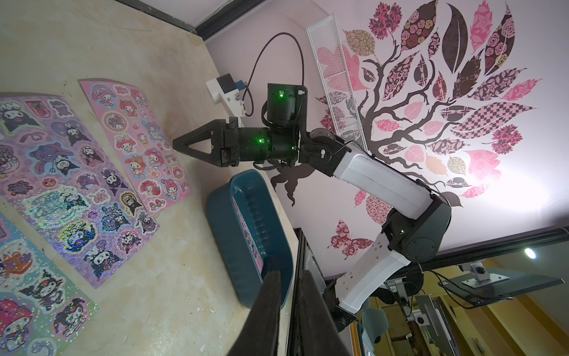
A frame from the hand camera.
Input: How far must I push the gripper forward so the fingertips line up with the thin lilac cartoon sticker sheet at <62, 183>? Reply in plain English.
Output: Along the tool axis, the thin lilac cartoon sticker sheet at <62, 183> sits beyond the tool tip by 3.9 inches.
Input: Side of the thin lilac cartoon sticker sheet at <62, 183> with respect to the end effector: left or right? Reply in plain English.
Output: The side of the gripper that the thin lilac cartoon sticker sheet at <62, 183> is on is the left.
